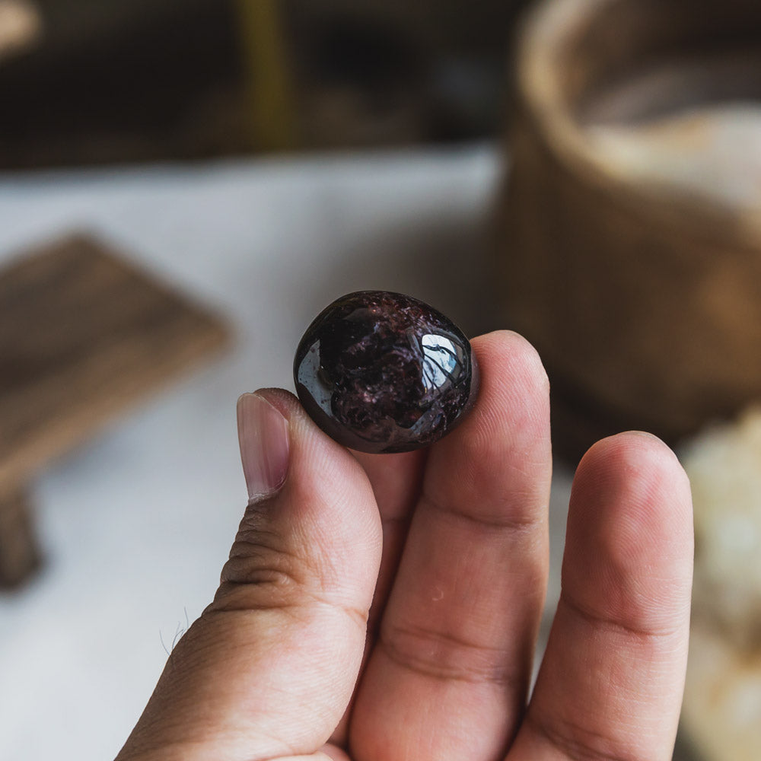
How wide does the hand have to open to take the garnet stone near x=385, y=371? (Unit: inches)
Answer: Approx. 1.0 inches.
